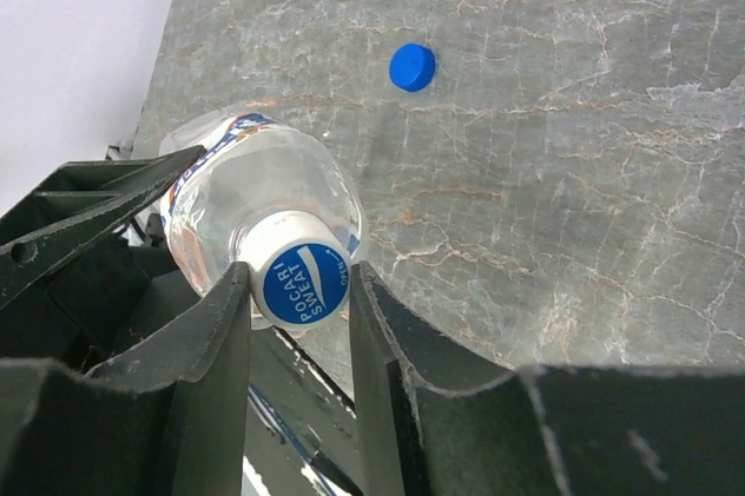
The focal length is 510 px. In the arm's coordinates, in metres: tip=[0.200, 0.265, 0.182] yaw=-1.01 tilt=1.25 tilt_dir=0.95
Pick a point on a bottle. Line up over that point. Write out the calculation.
Bottle: pixel (259, 206)
Going straight down, the gripper lands at: (555, 286)
Error right in the picture: about -0.016 m
Error up in the picture: about 0.021 m
Picture right, in the arm's axes = (cos(yaw), sin(yaw)) = (cos(-1.01), sin(-1.01)) = (0.532, -0.847)
Picture up, in the arm's axes = (-sin(yaw), cos(yaw)) = (0.847, 0.532)
Move = error right * picture right + error up * picture up = -0.016 * (0.532, -0.847) + 0.021 * (0.847, 0.532) = (0.009, 0.025) m
Target = tip + move = (0.200, 0.265) + (0.009, 0.025) = (0.209, 0.290) m
Length of the move = sqrt(0.009^2 + 0.025^2) = 0.027 m
Already lined up (within 0.02 m)? 0.027 >= 0.02, so no
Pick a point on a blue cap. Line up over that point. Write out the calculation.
Blue cap: pixel (411, 63)
Going straight down, the gripper lands at: (555, 286)
Error right in the picture: about -0.072 m
Error up in the picture: about 0.145 m
Picture right, in the arm's axes = (cos(yaw), sin(yaw)) = (cos(-1.01), sin(-1.01)) = (0.532, -0.847)
Picture up, in the arm's axes = (-sin(yaw), cos(yaw)) = (0.847, 0.532)
Move = error right * picture right + error up * picture up = -0.072 * (0.532, -0.847) + 0.145 * (0.847, 0.532) = (0.085, 0.138) m
Target = tip + move = (0.200, 0.265) + (0.085, 0.138) = (0.285, 0.403) m
Length of the move = sqrt(0.085^2 + 0.138^2) = 0.162 m
Already lined up (within 0.02 m)? 0.162 >= 0.02, so no
